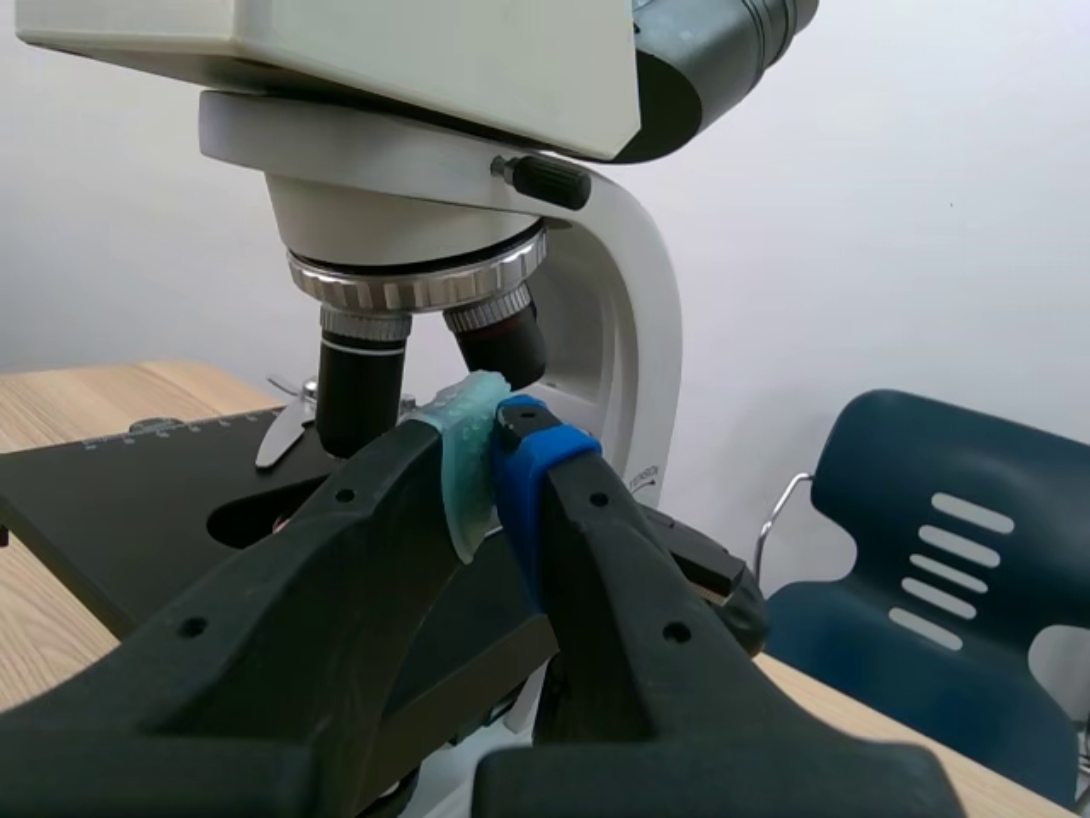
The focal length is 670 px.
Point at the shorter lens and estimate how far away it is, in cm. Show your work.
Location: (503, 333)
Edges: (465, 357), (539, 331)
Apparent span = √((539 − 465)² + (357 − 331)²) = 78 px
Physical span ≈ 2.1 cm
Depth = focal length × physical span ÷ apparent span = 670 × 2.1 ÷ 78 = 18.0 cm
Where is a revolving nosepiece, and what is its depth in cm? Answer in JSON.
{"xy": [418, 275], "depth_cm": 15.2}
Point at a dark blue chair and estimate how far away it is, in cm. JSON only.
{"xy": [920, 546], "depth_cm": 99.3}
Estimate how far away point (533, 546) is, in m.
0.10
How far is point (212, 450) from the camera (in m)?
0.20
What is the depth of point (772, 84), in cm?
98.6
